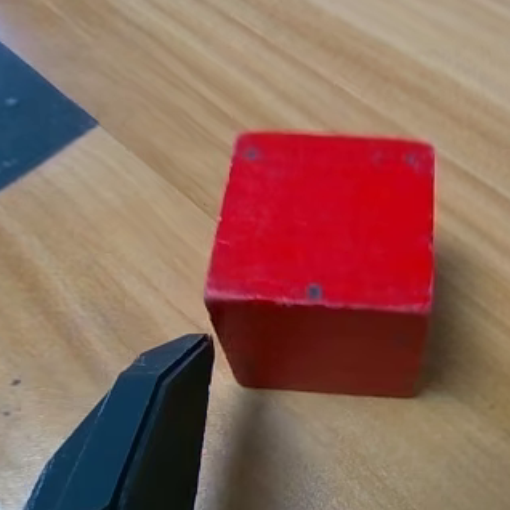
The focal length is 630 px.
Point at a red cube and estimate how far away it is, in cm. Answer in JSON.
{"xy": [321, 238], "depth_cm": 11.2}
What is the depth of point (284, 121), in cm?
18.0
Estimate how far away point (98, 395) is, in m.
0.14
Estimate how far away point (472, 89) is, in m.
0.18
